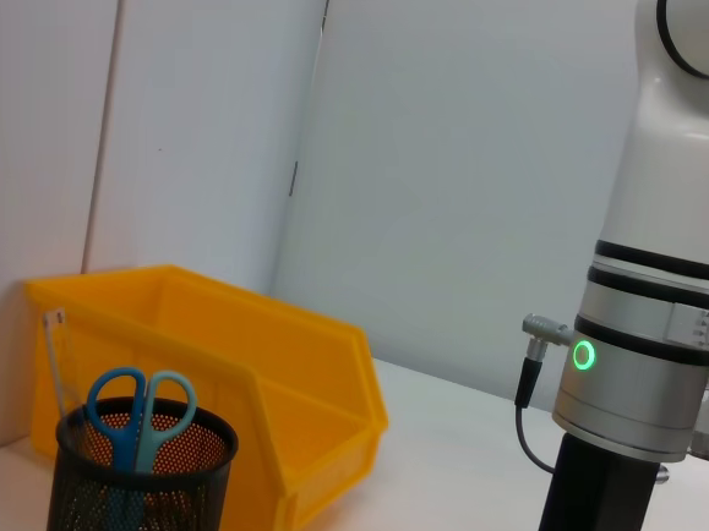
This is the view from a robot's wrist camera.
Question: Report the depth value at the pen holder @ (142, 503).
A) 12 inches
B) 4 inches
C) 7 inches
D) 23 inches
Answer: A) 12 inches

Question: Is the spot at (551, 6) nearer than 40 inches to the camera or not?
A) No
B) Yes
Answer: B) Yes

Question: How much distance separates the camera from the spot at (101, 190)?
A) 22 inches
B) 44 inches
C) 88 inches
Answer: A) 22 inches

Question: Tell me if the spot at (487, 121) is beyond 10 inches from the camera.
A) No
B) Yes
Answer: B) Yes

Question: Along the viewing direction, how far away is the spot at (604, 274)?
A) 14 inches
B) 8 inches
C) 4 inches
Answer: A) 14 inches

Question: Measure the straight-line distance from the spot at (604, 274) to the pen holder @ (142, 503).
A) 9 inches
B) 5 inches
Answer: A) 9 inches

